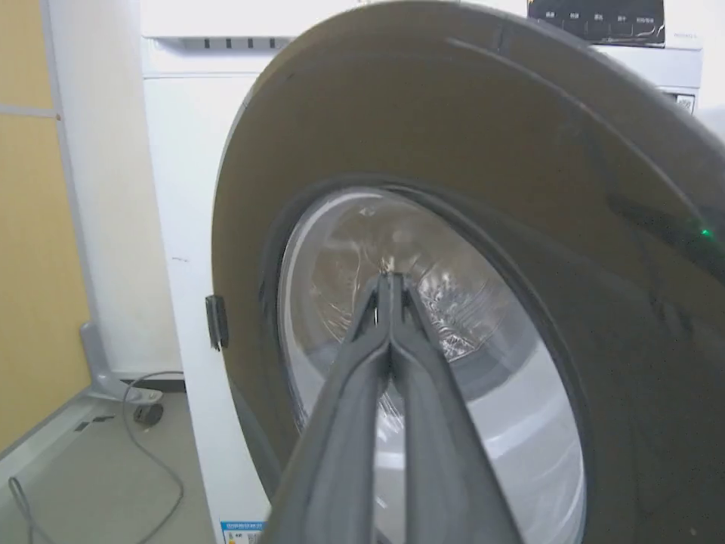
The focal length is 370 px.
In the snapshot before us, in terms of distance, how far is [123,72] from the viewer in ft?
2.818

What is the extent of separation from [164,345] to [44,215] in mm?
424

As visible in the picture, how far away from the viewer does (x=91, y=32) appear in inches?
32.85

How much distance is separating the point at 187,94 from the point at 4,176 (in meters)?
0.680

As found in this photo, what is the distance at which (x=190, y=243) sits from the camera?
42.9cm

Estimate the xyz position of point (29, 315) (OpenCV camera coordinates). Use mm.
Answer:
(-742, 97, 857)

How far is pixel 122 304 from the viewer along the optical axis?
1.034m

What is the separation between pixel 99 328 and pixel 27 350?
18.6 centimetres

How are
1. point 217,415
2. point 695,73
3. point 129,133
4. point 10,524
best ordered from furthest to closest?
1. point 129,133
2. point 10,524
3. point 217,415
4. point 695,73

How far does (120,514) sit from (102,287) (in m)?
0.561

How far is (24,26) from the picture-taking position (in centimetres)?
78.8

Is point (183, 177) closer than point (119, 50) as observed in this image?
Yes

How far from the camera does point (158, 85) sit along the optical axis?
38.9 cm

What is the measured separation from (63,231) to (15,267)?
0.139 meters

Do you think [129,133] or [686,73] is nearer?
[686,73]

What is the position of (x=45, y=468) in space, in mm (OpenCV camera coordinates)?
(-715, 444, 860)

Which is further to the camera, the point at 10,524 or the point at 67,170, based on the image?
the point at 67,170

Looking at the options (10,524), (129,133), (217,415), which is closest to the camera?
(217,415)

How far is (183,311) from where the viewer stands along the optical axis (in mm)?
453

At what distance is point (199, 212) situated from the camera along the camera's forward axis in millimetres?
420

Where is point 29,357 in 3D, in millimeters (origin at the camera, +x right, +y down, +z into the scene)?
(-746, 190, 860)

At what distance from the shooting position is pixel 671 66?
347 millimetres

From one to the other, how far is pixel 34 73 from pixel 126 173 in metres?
0.271
